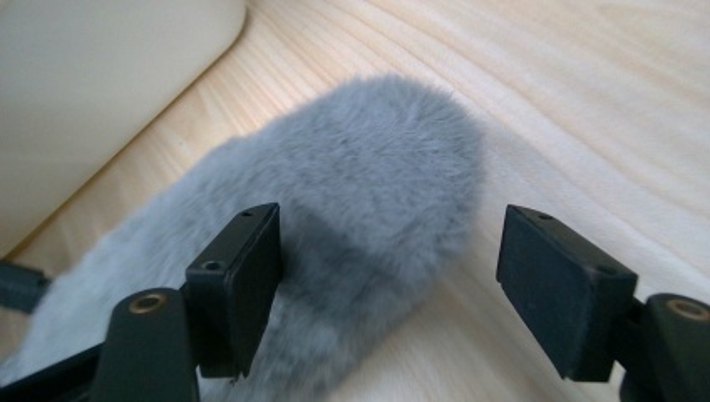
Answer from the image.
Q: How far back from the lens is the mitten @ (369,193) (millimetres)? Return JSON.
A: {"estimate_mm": 132}
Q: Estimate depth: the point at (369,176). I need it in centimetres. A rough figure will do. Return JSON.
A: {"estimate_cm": 14}
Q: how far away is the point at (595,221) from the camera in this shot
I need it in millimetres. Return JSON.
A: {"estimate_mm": 134}
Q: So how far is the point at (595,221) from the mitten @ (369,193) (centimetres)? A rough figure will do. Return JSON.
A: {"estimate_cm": 8}
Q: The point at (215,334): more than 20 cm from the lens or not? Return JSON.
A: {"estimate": false}
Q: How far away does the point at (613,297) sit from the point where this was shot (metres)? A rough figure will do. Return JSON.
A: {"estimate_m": 0.07}
